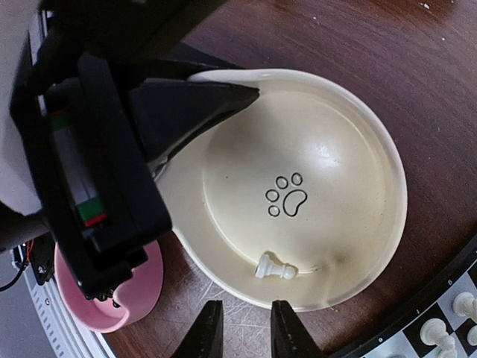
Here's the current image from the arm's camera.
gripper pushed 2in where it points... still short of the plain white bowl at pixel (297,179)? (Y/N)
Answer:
Y
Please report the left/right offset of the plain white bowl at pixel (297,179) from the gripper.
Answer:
2.8cm right
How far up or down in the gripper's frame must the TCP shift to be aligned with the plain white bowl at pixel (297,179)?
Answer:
3.0cm up
